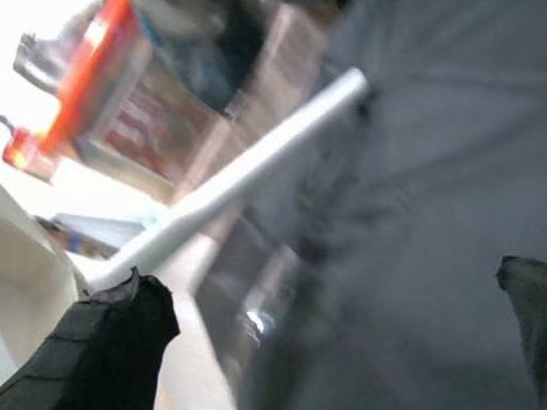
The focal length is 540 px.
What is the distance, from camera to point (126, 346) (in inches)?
3.27

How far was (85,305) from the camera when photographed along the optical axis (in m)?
0.086

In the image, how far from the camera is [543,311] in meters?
0.086

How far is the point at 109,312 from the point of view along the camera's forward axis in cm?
8.1

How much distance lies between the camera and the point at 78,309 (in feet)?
0.277

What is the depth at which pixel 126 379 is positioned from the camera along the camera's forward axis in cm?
8.2

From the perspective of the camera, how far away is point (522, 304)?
0.317 feet
